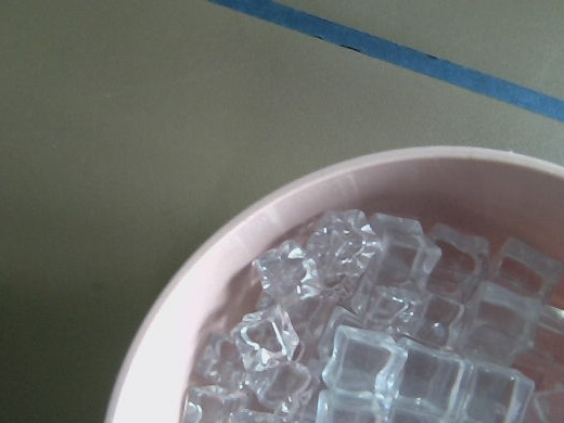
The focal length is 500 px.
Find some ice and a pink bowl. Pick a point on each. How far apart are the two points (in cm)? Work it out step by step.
Ice: at (524, 270), depth ≈ 19.5 cm
Pink bowl: at (492, 194), depth ≈ 16.7 cm
Gap across the image ≈ 3.6 cm
Depth gap = 19.5 − 16.7 = 2.8 cm
Distance = √(gap across the image² + depth gap²) = √(3.6² + 2.8²) = 4.6 cm
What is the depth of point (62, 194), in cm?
24.4
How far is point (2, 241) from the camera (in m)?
0.24
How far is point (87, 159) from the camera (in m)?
0.24
